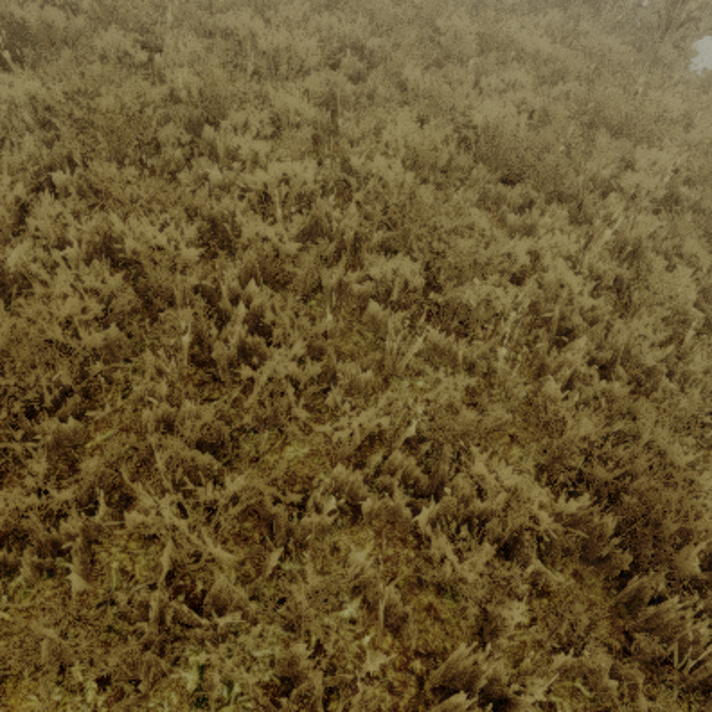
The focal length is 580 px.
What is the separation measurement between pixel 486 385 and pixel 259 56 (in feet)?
14.7

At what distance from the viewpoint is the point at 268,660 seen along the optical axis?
2949 mm

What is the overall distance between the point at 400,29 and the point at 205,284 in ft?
16.5

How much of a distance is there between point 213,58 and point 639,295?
468 cm

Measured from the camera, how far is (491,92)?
267 inches

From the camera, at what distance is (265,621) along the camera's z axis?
2795 millimetres

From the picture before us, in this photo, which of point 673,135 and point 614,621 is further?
point 673,135

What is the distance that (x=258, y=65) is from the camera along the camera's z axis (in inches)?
246

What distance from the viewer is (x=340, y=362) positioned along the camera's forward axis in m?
3.73

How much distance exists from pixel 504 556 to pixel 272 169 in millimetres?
3188

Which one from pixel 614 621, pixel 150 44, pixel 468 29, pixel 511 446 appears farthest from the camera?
pixel 468 29

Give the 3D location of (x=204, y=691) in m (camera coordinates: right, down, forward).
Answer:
(-0.67, 1.46, 2.84)

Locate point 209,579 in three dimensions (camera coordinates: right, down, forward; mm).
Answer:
(-686, 1035, 2949)

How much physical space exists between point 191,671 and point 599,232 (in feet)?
14.1

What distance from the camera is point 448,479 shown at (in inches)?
132

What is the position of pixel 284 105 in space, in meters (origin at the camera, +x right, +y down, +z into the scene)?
(-0.69, -2.46, 5.38)

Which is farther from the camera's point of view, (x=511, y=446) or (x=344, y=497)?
(x=511, y=446)

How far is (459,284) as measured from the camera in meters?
4.45

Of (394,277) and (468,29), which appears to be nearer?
(394,277)

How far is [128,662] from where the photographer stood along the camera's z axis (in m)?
2.62

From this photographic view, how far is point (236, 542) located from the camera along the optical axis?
326 centimetres

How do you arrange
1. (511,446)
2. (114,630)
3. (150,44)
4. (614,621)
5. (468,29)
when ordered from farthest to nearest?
1. (468,29)
2. (150,44)
3. (511,446)
4. (614,621)
5. (114,630)

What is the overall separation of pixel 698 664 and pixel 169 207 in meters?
4.24
